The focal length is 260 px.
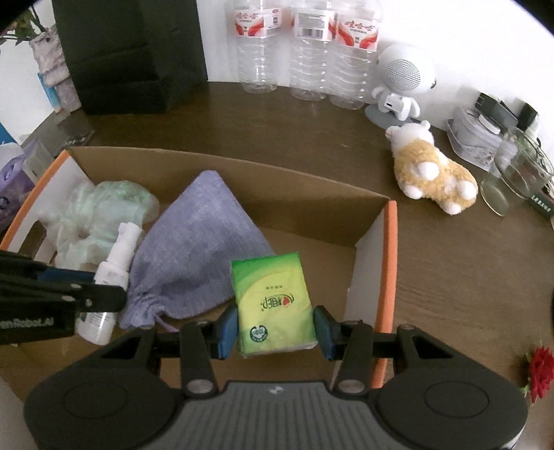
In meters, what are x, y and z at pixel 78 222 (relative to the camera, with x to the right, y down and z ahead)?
(-0.186, -0.026, 0.188)

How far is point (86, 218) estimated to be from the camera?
7.45 inches

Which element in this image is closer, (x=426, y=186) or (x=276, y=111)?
(x=426, y=186)

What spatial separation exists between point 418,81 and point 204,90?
1.138 ft

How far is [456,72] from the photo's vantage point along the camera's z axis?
253 millimetres

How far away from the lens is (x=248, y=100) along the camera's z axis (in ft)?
1.171

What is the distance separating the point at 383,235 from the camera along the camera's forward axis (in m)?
0.159

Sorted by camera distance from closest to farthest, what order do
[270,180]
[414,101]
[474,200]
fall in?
[270,180] → [474,200] → [414,101]

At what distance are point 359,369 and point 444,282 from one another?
0.674ft

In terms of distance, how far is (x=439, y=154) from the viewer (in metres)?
0.219

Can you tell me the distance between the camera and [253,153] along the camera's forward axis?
291 mm

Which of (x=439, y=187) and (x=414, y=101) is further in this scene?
(x=414, y=101)

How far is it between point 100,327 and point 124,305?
0.091 feet

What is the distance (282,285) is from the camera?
0.152 m

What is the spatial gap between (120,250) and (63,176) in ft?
0.481

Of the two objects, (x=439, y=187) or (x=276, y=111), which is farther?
(x=276, y=111)

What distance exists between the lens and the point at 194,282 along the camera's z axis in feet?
0.595

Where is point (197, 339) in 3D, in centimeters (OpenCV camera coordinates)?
(-2.7, 3.0, 8.0)

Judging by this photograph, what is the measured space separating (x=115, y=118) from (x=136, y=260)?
1.171 feet

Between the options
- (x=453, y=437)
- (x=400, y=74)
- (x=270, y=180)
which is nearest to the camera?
(x=453, y=437)

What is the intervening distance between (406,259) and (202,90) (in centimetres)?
41.9

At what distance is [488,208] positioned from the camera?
26.4 cm

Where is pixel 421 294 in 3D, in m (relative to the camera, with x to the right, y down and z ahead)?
(0.132, 0.040, 0.208)
